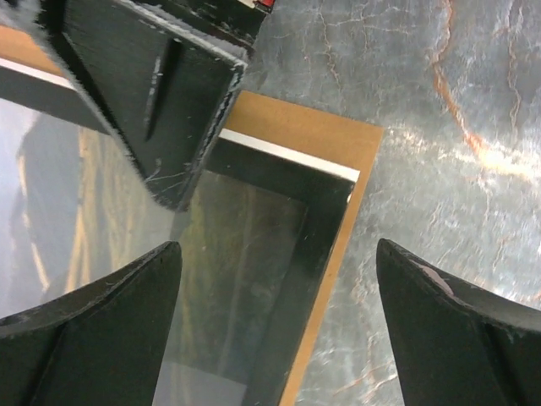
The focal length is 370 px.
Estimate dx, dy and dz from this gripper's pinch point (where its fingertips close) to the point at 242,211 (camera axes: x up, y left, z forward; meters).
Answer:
(0.014, 0.021, 0.089)

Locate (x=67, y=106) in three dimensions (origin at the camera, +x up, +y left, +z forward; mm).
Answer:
(69, 145, 264)

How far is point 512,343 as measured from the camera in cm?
6.0

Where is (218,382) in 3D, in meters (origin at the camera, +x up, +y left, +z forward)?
(-0.124, 0.036, 0.252)

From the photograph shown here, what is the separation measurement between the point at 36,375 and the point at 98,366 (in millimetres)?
22

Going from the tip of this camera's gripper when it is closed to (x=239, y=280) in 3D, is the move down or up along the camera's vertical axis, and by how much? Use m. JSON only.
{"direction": "down", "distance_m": 0.032}

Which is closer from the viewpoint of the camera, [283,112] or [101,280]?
[101,280]

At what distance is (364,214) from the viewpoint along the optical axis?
22.3 cm

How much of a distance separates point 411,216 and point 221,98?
14.4 centimetres

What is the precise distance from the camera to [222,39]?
0.354ft

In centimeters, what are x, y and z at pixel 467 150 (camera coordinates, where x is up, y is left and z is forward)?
(3.0, -11.3, 20.6)

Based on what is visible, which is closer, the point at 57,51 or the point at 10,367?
the point at 10,367

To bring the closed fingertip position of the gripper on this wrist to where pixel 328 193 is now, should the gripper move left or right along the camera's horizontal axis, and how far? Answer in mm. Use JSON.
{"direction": "right", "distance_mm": 33}

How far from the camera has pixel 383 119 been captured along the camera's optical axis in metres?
0.216

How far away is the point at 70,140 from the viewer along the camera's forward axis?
266 millimetres

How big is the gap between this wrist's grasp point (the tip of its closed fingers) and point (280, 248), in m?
0.085

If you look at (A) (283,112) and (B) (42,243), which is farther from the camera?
(B) (42,243)

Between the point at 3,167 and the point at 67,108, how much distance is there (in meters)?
0.073

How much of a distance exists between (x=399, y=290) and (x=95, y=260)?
0.226 metres

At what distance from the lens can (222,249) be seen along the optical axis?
0.243 metres

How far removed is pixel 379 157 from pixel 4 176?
0.904 feet

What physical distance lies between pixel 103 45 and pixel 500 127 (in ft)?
0.658

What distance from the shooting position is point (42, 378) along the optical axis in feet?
0.213

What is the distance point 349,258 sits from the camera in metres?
0.228

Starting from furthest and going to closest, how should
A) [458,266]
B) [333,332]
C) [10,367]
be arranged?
[333,332]
[458,266]
[10,367]

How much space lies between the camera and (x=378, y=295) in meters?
0.225

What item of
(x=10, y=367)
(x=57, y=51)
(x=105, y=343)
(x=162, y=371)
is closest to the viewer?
(x=10, y=367)
